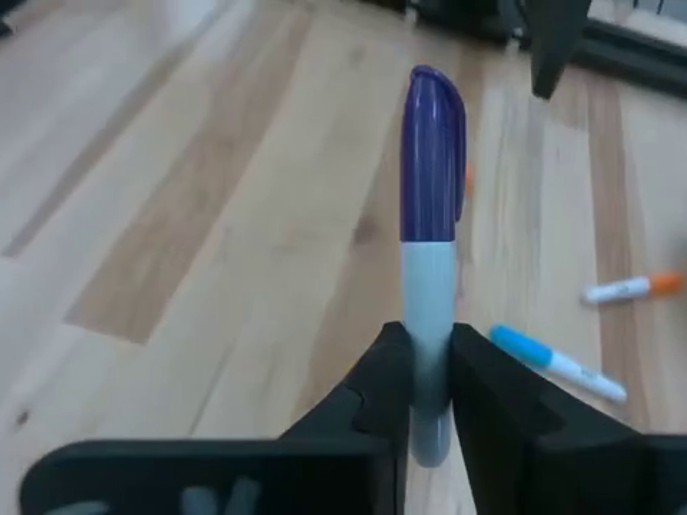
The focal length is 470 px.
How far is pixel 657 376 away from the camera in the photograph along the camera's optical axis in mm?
277

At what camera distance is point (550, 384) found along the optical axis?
2.81 inches

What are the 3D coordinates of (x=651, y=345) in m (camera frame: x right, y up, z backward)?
(0.204, -0.058, -0.289)

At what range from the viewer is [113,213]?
11.89 inches

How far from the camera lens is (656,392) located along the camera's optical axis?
0.271 metres

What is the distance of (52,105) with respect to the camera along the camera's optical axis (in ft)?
1.137

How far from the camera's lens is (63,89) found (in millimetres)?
357

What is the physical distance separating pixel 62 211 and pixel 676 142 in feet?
1.669

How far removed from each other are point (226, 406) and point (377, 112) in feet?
0.849

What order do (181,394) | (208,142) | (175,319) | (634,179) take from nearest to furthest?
(181,394), (175,319), (208,142), (634,179)

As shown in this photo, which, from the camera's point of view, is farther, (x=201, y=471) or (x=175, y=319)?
(x=175, y=319)

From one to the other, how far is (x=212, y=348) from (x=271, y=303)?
41mm

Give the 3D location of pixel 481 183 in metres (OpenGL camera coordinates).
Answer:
(0.108, 0.057, -0.354)

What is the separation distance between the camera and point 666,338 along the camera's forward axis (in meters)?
0.294

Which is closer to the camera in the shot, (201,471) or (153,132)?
(201,471)

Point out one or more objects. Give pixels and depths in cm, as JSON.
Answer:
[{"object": "purple marker", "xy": [428, 215], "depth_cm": 9.3}]

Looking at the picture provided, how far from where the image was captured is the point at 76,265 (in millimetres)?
279

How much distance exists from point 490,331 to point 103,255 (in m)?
0.234
